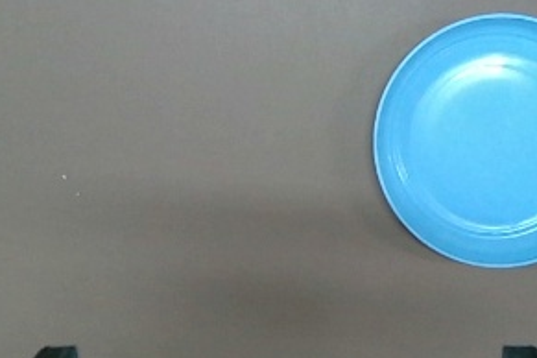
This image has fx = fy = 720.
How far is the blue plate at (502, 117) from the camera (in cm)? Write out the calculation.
Physical size ~ 19.6 cm
Opposite edges: (501, 15), (501, 266)
Size in pixels = 266 - 15 = 251 px
Depth = focal length * physical size / size in pixels = 720 * 19.6 / 251 = 56.2 cm
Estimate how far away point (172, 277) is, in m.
0.581
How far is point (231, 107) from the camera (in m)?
0.574
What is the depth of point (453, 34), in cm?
55.2
